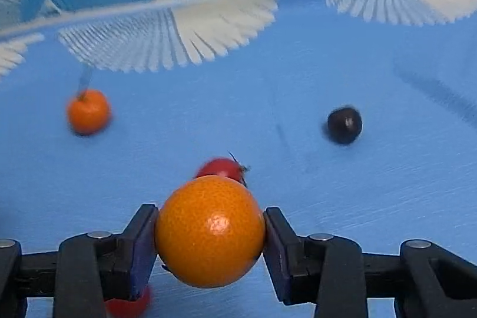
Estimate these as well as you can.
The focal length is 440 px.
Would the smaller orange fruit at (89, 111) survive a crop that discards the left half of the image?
no
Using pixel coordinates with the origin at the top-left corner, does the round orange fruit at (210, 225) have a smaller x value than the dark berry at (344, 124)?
yes
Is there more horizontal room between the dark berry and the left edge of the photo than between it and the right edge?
yes
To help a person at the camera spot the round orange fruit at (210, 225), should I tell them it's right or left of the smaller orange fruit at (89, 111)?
right
